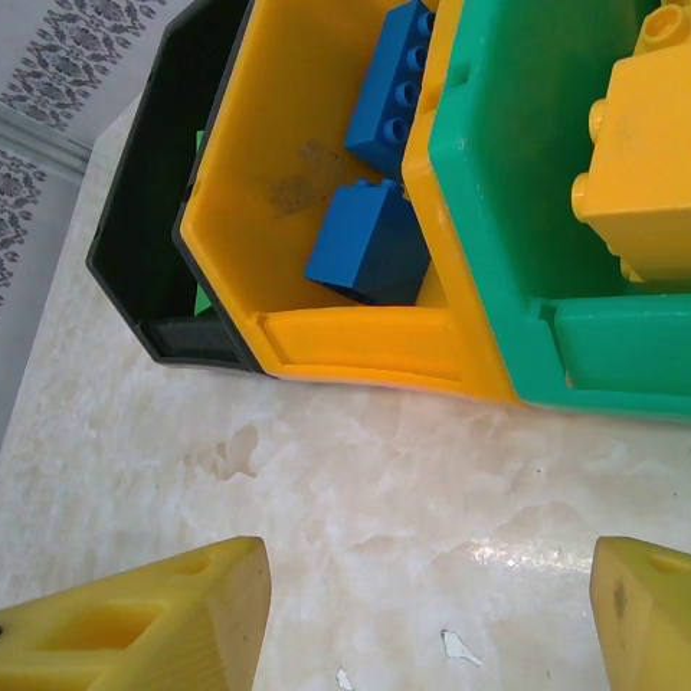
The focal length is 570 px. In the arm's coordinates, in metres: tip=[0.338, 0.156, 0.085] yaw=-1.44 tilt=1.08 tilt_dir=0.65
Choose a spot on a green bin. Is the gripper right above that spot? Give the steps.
Green bin: pixel (687, 353)
Where the gripper would land: (629, 578)
Offset right in the picture ≈ 0.036 m
Offset up in the picture ≈ 0.038 m
Picture right, in the arm's axes = (cos(yaw), sin(yaw)) = (cos(-1.44), sin(-1.44)) = (0.130, -0.991)
Picture up, in the arm's axes = (-sin(yaw), cos(yaw)) = (0.991, 0.130)
Move = offset right * picture right + offset up * picture up = 0.036 * (0.130, -0.991) + 0.038 * (0.991, 0.130) = (0.042, -0.031) m
Target = tip + move = (0.338, 0.156) + (0.042, -0.031) = (0.380, 0.125) m
Distance to move = sqrt(0.042^2 + (-0.031)^2) = 0.052 m
Lined up (within 0.02 m)? 0.052 >= 0.02, so no
